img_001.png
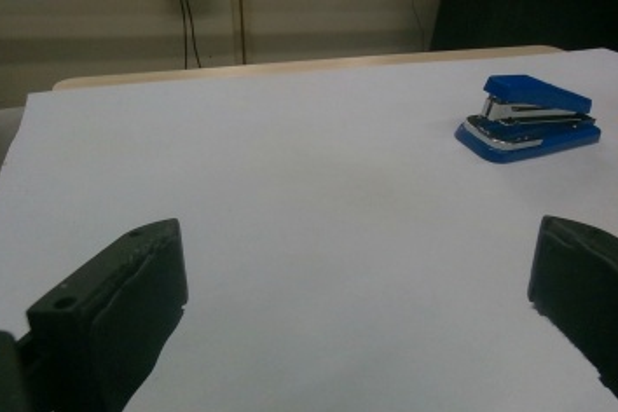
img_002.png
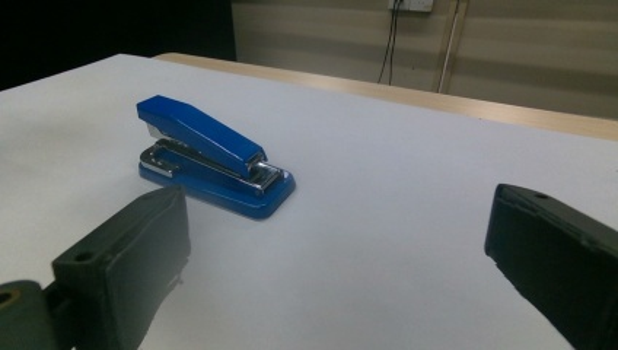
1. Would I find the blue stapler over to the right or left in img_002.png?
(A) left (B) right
(A)
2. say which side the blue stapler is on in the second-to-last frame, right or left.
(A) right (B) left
(A)
